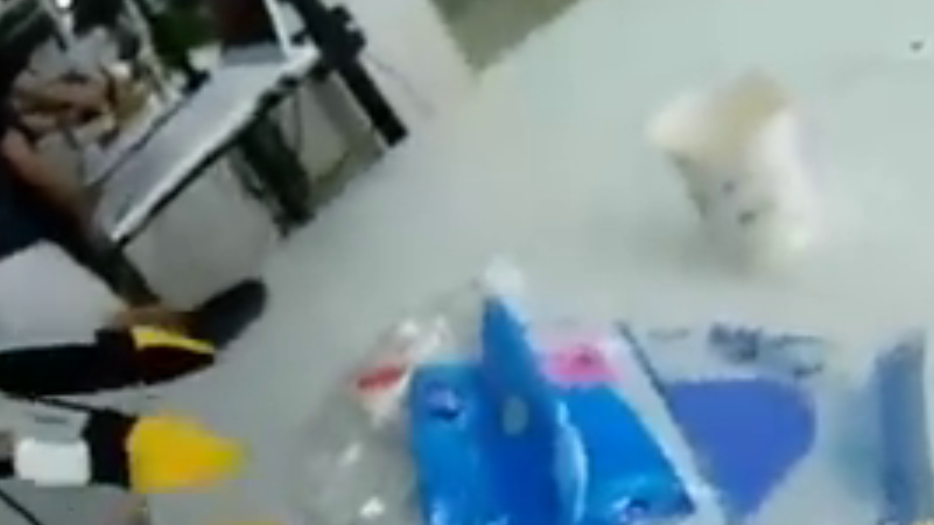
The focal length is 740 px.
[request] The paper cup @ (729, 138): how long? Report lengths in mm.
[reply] 96
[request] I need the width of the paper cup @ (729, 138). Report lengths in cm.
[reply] 6.2
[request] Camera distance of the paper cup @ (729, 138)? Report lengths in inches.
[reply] 13.7
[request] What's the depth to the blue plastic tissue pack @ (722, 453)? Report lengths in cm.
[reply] 27.5
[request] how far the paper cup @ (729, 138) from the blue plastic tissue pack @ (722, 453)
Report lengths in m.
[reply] 0.148
